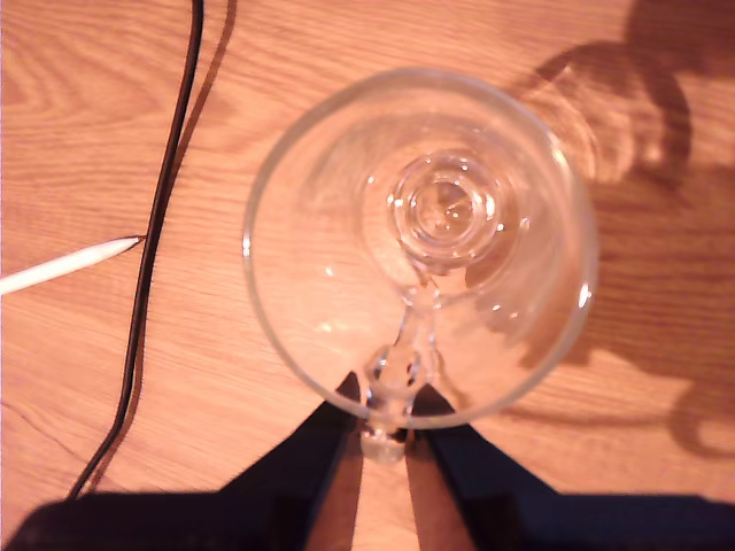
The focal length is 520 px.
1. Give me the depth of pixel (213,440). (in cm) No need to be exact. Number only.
24
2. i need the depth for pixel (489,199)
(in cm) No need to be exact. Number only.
21
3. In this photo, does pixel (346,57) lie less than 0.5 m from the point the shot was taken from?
Yes.
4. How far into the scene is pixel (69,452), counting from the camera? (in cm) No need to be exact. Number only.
27
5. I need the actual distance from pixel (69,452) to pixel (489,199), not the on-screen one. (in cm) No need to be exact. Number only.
24
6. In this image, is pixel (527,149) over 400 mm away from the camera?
No.
